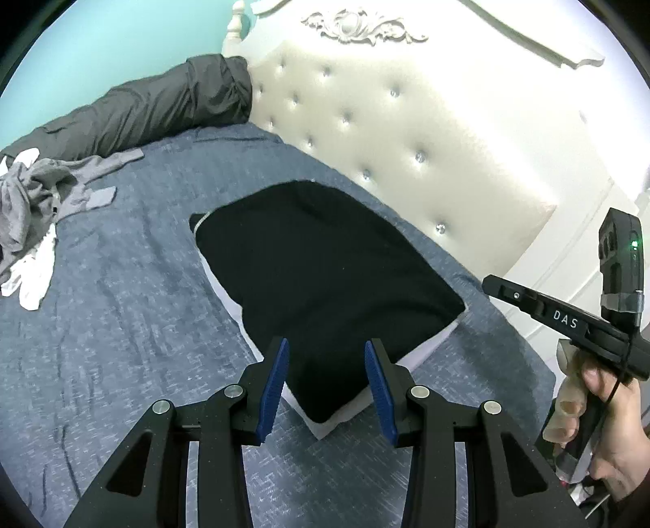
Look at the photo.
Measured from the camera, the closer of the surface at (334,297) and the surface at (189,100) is the surface at (334,297).
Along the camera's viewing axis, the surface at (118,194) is 411 millimeters out.
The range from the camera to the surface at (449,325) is 272 millimeters.
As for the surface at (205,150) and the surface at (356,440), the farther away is the surface at (205,150).
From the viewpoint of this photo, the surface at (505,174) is 292 millimeters away.
